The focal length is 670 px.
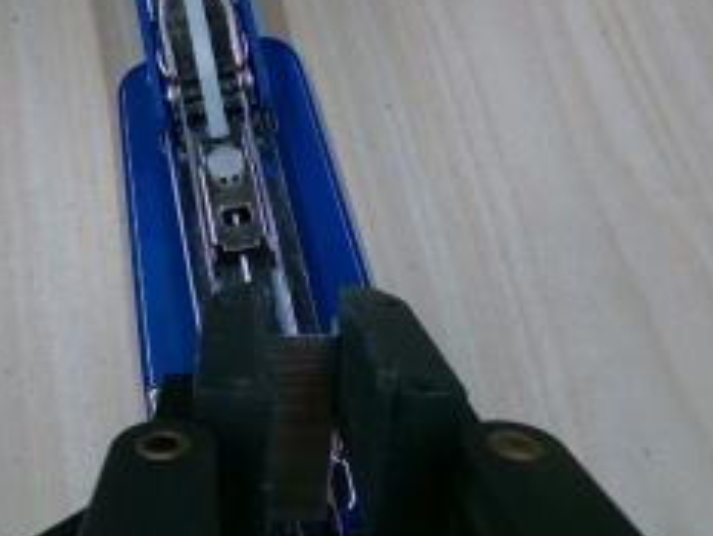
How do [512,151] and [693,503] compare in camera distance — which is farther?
[512,151]

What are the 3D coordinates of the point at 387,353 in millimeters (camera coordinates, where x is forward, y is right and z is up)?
(84, 3, -11)

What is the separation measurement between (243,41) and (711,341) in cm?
13.0

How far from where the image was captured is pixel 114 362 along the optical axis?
0.511 ft

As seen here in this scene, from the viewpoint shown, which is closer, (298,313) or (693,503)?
(298,313)

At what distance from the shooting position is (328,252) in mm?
157

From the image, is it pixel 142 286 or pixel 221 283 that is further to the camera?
pixel 142 286

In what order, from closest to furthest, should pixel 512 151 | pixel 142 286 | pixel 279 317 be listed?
pixel 279 317 < pixel 142 286 < pixel 512 151

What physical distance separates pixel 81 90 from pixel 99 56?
11mm

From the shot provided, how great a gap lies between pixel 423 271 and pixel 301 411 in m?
0.08

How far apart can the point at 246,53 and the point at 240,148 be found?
2.3cm

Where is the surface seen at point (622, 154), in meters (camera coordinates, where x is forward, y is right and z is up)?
(0.185, 0.066, 0.029)

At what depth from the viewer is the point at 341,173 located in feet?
0.58

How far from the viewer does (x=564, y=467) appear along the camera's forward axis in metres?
0.07

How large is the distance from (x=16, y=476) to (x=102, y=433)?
0.075ft

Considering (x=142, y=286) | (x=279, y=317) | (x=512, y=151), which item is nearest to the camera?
(x=279, y=317)

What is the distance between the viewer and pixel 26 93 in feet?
0.57

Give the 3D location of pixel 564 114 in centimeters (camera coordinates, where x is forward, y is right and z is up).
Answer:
(18.7, 5.3, 4.0)

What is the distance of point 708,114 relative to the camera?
0.19 meters

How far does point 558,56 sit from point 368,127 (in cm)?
5.5

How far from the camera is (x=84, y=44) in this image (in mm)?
180

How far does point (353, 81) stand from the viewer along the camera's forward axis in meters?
0.18

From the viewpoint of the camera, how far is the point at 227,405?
73 mm
